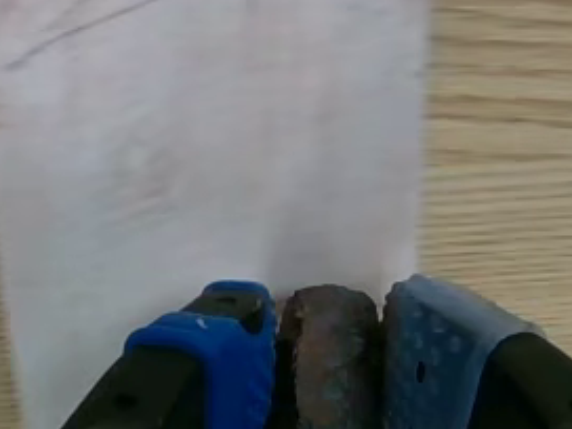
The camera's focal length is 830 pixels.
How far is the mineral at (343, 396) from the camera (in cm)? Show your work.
Physical span ≈ 1.7 cm
Endpoints: (279, 384), (381, 403)
Span in pixels = √((381 - 279)² + (403 - 384)²) = 104 px
Distance from the camera = focal length · physical span / span in pixels = 830 · 1.7 / 104 = 13.6 cm
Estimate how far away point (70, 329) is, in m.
0.115
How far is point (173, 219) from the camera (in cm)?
11.0
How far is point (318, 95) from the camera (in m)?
0.105
